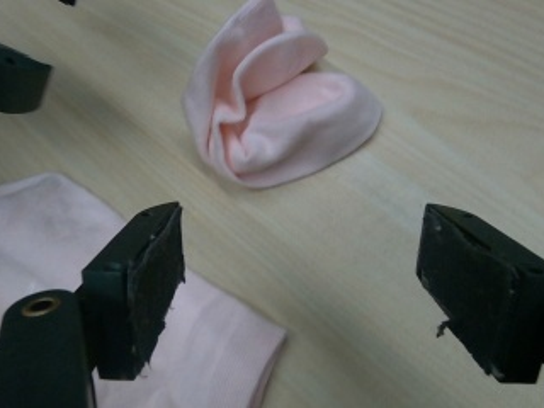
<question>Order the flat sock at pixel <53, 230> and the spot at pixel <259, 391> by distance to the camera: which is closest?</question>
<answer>It looks like the spot at pixel <259, 391> is nearer.</answer>
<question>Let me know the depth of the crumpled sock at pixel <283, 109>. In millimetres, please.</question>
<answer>Roughly 174 mm from the viewpoint.</answer>
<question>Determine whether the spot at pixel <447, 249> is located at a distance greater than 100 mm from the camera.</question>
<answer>No.</answer>
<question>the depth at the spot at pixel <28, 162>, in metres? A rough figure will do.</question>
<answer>0.20 m from the camera.</answer>
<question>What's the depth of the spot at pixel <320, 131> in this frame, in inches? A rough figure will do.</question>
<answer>It's about 6 in away.</answer>
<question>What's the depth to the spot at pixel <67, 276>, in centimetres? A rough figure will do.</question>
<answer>Roughly 17 cm.</answer>
